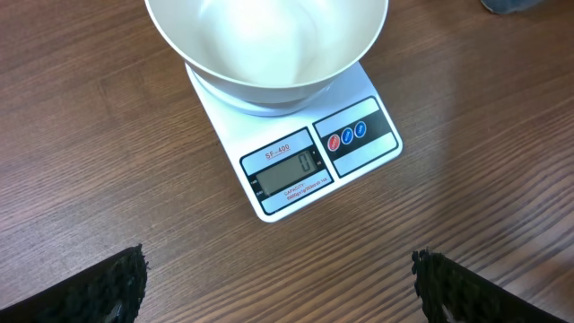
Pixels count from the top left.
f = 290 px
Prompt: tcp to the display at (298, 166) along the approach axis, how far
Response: Roughly 15.7 centimetres.

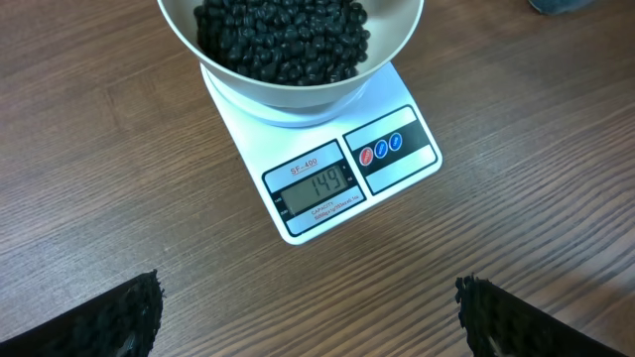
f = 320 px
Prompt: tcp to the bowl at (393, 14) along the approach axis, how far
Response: Roughly 19.2 centimetres.

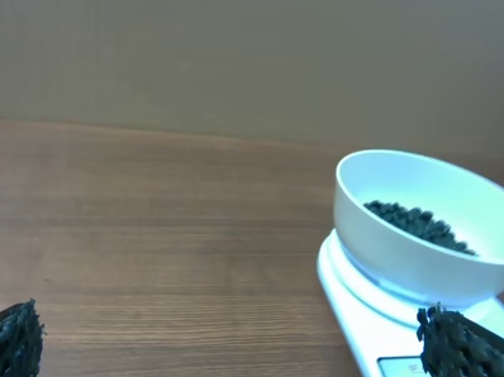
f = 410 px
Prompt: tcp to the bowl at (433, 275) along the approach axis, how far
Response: Roughly 15.1 centimetres.

